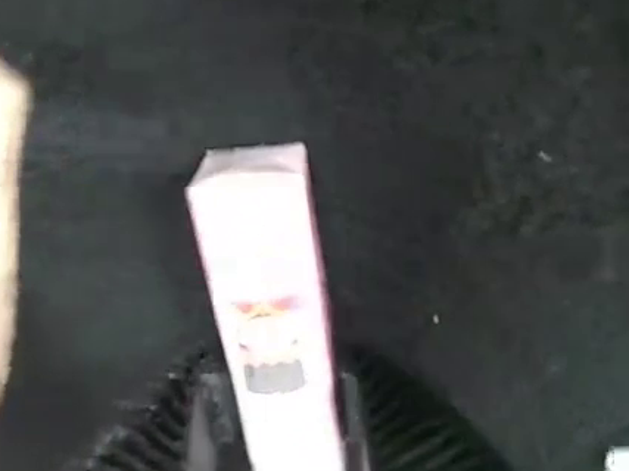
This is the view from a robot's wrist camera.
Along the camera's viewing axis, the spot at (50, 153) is 10.7 centimetres out.
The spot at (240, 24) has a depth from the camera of 10.0 centimetres.
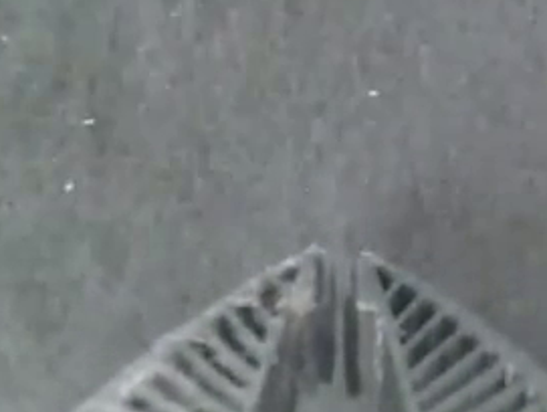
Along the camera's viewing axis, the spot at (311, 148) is 13.3 centimetres out.
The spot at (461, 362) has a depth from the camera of 10.2 centimetres.
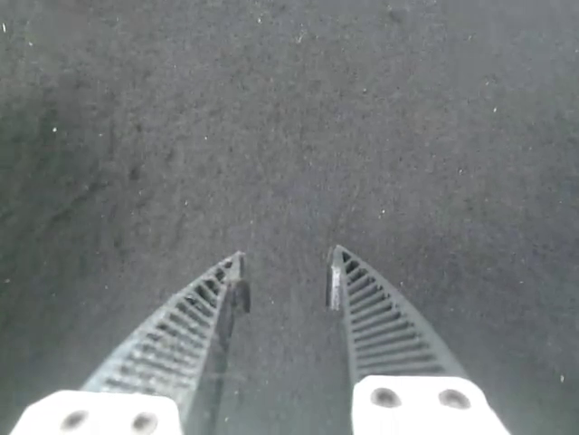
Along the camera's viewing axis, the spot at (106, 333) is 17.7 centimetres out.
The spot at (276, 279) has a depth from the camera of 17.9 centimetres.
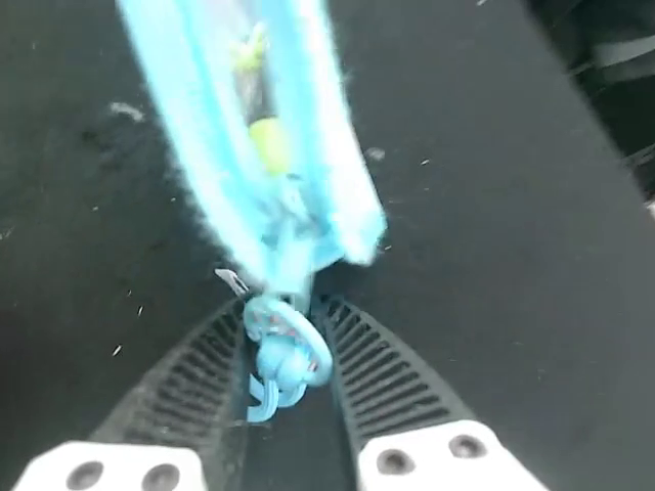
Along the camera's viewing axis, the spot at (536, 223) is 34.6 centimetres out.
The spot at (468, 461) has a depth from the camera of 7.7 centimetres.
